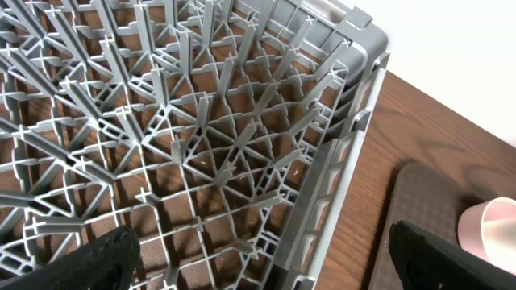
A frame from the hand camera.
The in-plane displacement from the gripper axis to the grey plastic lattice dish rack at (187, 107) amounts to 9.2 centimeters to the left and 3.1 centimeters down.
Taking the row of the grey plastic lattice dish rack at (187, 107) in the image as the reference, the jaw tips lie below it.
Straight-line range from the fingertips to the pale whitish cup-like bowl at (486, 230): 41.4 centimeters.
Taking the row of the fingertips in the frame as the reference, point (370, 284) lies below it.
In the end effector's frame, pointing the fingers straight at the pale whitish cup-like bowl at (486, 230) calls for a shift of 31.1 centimeters to the right and 18.9 centimeters down.
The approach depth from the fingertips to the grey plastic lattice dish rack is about 24.8 centimeters.
